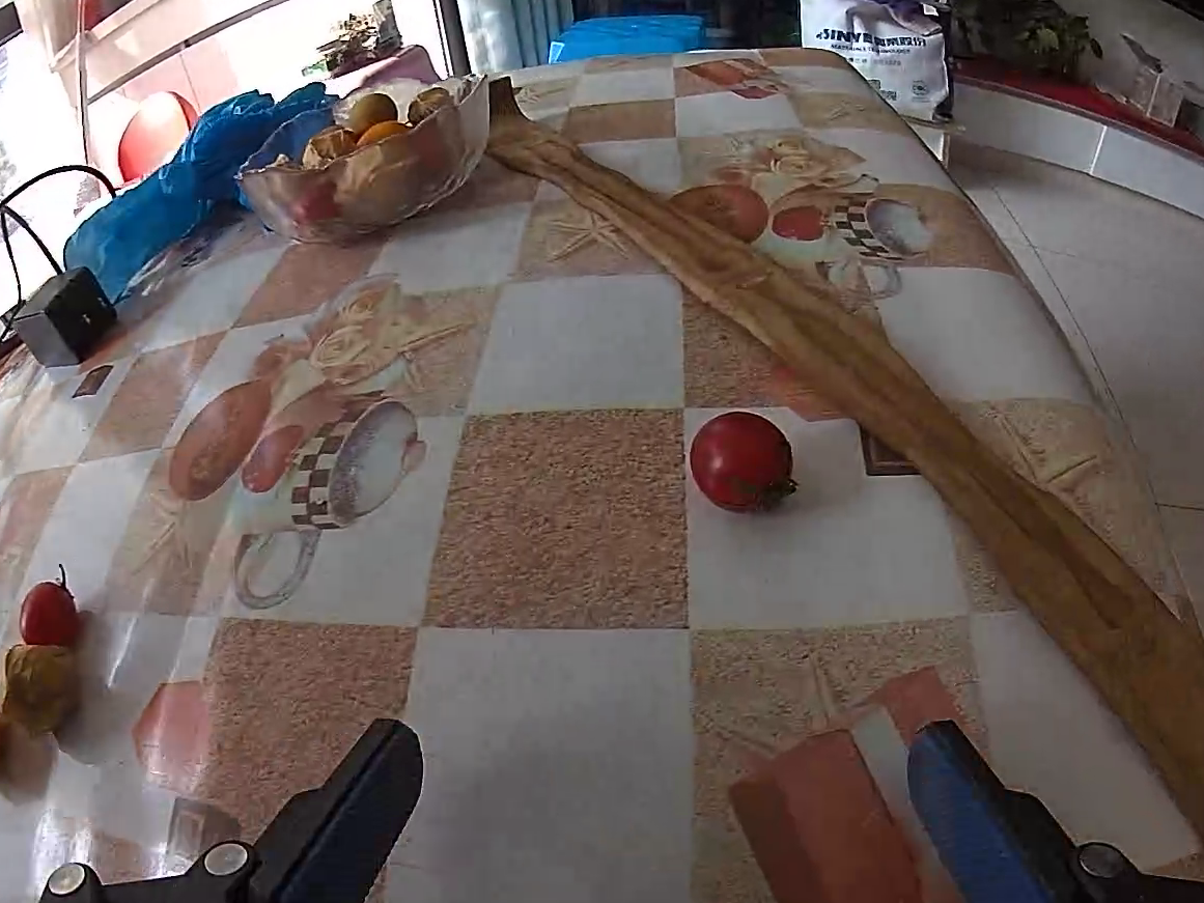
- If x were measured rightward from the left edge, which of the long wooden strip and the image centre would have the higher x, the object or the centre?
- the object
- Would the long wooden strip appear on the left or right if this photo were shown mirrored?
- left
